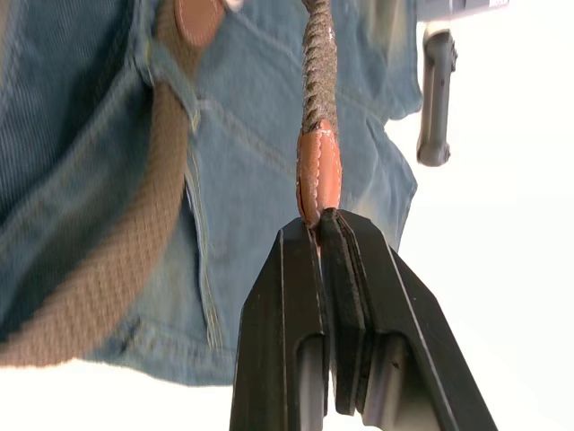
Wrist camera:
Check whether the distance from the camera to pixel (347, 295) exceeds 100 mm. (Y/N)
N.

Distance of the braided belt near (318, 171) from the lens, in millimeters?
91 mm.

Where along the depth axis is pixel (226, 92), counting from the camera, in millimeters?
199 mm.

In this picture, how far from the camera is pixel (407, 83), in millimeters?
445 mm.

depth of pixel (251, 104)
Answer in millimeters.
219 mm.

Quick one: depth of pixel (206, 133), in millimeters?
188 mm.

